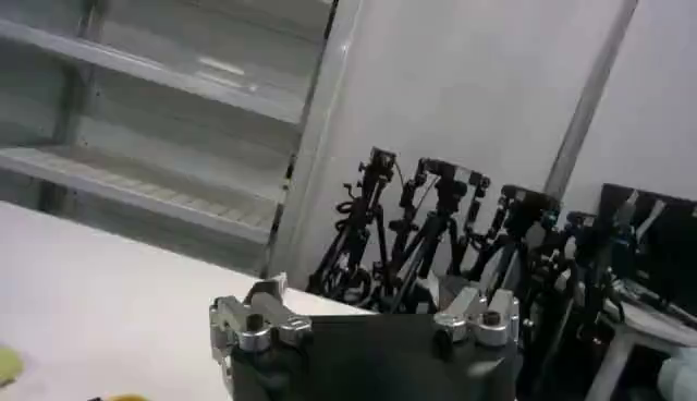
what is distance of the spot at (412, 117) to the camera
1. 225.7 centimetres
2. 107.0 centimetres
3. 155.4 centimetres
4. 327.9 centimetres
3
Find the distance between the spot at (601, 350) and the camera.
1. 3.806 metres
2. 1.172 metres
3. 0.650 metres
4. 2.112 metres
2
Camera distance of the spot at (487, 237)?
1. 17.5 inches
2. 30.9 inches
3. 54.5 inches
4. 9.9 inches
3
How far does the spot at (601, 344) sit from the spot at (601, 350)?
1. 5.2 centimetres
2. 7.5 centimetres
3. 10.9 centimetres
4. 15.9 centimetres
1
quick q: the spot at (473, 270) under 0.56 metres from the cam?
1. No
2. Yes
1
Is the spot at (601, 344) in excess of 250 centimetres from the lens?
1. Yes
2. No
2
